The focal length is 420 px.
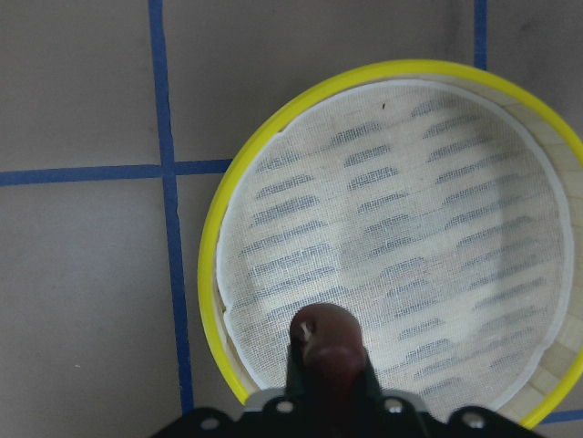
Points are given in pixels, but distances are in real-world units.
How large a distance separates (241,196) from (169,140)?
116mm

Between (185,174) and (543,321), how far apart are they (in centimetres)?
26.2

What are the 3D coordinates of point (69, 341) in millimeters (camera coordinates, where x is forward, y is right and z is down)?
(325, -175, 95)

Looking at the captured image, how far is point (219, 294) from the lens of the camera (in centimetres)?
22.3

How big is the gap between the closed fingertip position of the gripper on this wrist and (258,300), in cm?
8.8

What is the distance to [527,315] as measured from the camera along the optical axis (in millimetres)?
263

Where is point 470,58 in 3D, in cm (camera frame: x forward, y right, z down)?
(32.6, 13.6, -12.3)

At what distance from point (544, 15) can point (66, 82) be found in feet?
1.193

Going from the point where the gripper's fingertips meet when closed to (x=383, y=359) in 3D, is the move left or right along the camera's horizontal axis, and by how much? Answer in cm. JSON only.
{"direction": "right", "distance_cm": 4.2}

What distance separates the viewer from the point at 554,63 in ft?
1.093

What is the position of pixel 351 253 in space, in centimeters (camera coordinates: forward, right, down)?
(24.7, 3.3, 2.0)

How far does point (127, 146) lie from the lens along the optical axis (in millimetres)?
310

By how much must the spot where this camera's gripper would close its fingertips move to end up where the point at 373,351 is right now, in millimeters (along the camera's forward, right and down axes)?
(96, 36, 23)

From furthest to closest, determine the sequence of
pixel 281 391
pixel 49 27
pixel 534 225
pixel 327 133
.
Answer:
1. pixel 49 27
2. pixel 534 225
3. pixel 327 133
4. pixel 281 391

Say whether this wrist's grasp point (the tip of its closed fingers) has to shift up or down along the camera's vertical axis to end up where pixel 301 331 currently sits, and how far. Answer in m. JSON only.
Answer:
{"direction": "up", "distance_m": 0.018}

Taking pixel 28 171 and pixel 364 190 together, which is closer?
pixel 364 190

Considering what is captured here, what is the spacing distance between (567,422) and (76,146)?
476mm

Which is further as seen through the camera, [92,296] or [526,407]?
[92,296]

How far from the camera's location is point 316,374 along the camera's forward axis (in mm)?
131

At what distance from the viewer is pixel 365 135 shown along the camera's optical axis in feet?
0.783

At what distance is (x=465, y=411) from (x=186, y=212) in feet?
0.830

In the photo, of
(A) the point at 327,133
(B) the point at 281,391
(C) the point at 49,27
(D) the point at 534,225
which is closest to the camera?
(B) the point at 281,391

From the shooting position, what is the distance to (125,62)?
30.2cm

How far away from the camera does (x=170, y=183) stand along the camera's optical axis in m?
0.316

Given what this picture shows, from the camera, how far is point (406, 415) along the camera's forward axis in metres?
0.109

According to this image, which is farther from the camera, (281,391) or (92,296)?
(92,296)

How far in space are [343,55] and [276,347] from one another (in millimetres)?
215
